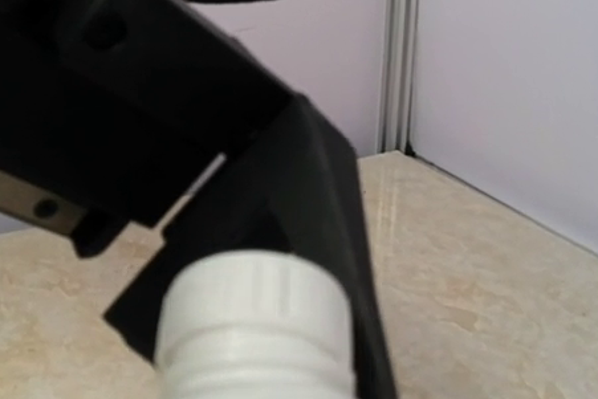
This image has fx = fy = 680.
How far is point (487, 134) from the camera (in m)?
0.81
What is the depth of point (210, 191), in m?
0.15
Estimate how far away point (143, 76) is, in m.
0.12
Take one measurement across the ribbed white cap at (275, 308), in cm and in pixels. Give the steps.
Real size: about 2.8 cm
Edges: (163, 310), (348, 307)
Size in the image = sqrt((348 - 163)^2 + (310 - 307)^2) = 185 px
